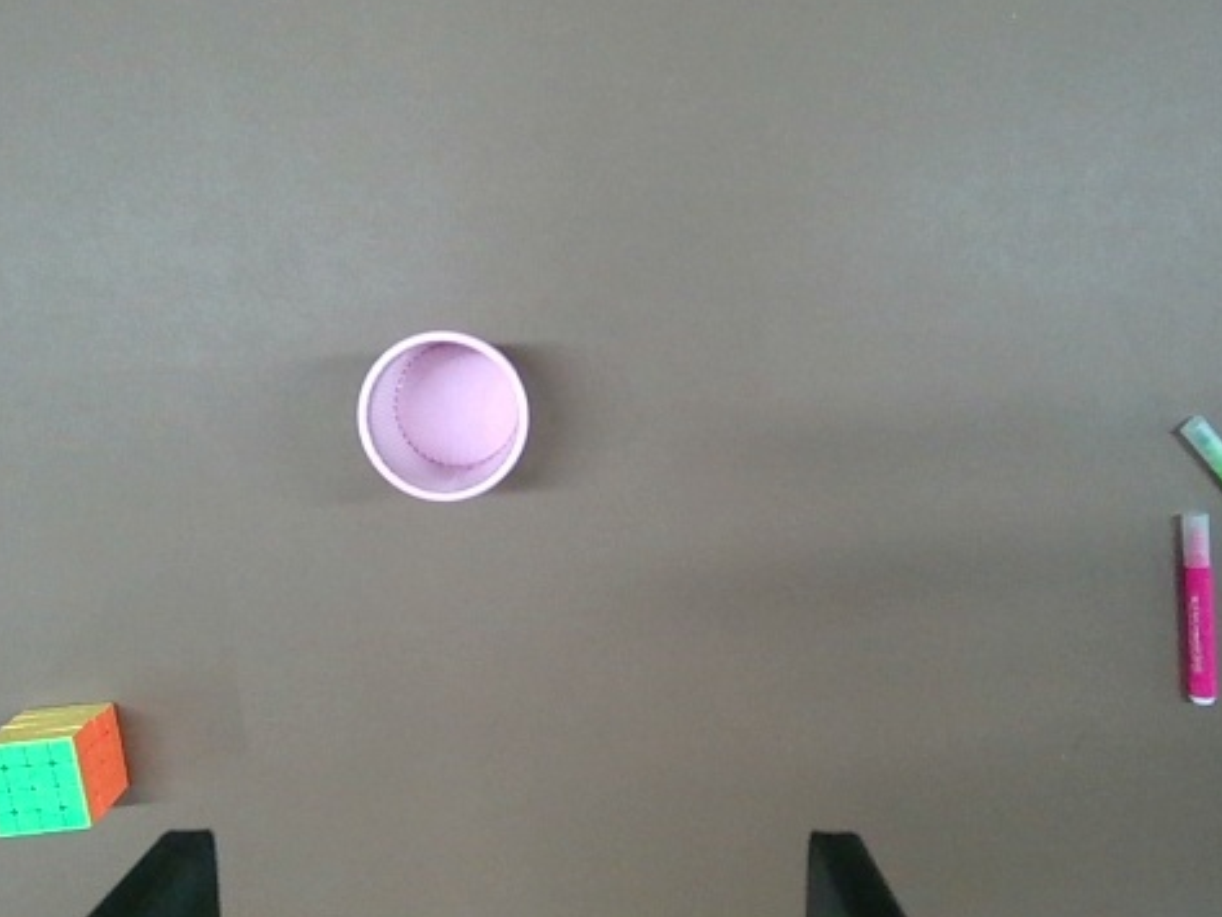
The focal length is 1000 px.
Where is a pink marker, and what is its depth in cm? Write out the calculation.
Pixel: (1197, 525)
Opposite edges: (1196, 514), (1201, 703)
Size in pixels = sqrt((1201 - 1196)^2 + (703 - 514)^2) = 189 px
Physical size: about 13.0 cm
Distance from the camera = focal length * physical size / size in pixels = 1000 * 13.0 / 189 = 68.8 cm
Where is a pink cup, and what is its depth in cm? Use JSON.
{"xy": [445, 401], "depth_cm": 61.6}
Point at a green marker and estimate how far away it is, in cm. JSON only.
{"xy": [1197, 430], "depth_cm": 64.6}
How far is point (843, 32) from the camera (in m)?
0.598
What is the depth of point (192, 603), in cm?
64.4
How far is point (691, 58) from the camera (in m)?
0.597
